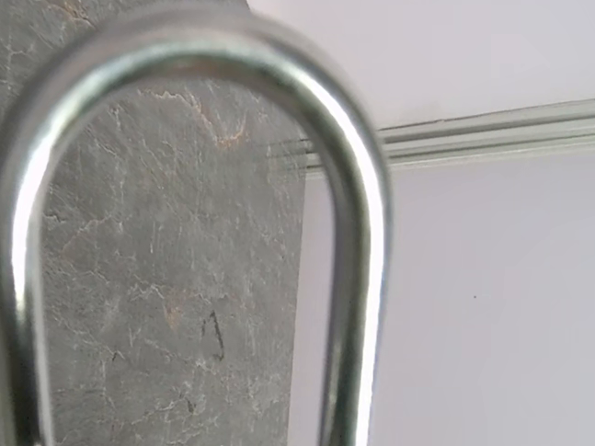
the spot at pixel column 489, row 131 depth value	31 inches
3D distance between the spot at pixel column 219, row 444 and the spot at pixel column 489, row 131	20 inches
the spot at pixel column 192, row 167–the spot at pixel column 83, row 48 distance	15 inches
